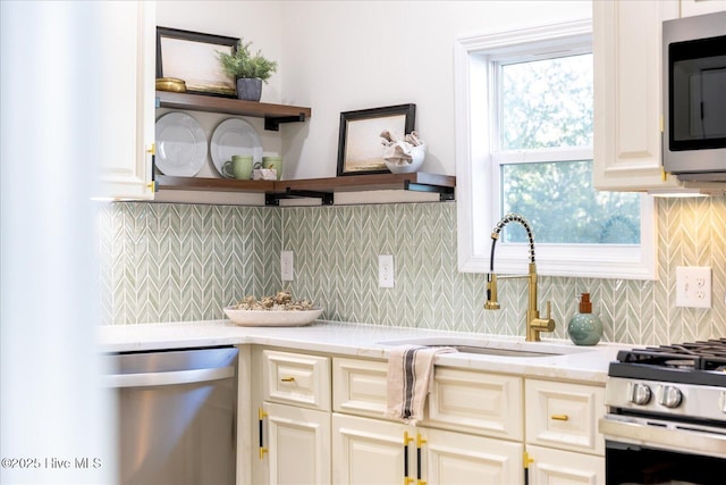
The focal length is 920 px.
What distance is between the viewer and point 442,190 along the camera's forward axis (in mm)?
3463

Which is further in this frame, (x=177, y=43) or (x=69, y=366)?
(x=177, y=43)

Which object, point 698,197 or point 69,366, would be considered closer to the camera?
point 69,366

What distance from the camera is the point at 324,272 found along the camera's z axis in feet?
13.0

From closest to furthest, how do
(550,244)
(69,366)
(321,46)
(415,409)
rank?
(69,366) < (415,409) < (550,244) < (321,46)

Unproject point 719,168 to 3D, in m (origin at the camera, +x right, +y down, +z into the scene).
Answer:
(0.91, -0.19, 2.34)

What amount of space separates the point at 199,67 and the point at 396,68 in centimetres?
83

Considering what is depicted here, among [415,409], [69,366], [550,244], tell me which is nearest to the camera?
[69,366]

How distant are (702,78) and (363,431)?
147 cm

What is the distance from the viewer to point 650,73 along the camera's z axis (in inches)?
101

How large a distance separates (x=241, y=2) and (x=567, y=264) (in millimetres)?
1887

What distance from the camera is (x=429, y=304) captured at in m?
3.57

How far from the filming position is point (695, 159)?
2.40 metres

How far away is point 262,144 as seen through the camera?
4.10 m

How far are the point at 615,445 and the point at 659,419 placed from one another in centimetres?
13

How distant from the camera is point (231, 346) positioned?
10.8 ft

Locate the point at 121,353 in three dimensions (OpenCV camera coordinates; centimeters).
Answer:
(-81, 37, 309)

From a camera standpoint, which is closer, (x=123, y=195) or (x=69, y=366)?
(x=69, y=366)

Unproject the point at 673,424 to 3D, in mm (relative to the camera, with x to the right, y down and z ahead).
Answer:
(733, 429, 2176)

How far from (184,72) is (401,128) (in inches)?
36.7

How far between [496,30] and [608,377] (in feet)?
4.98

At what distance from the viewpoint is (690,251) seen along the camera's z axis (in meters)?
2.86

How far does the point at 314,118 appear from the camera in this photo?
4.02 metres
